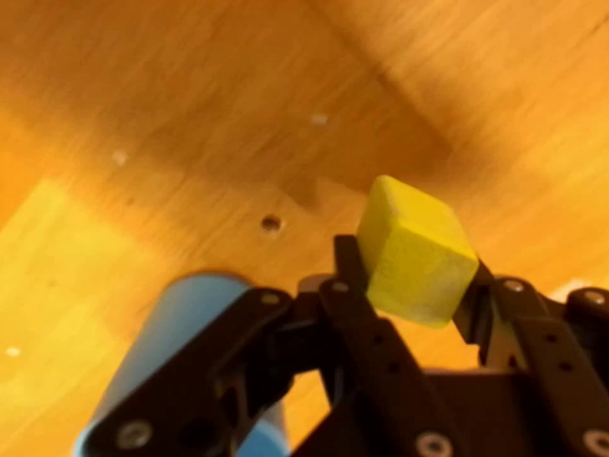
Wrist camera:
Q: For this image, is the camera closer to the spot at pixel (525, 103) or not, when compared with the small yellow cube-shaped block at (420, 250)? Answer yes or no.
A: No.
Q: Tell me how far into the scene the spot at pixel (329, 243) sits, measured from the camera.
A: 8.2 inches.
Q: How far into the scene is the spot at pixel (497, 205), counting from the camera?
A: 7.9 inches.
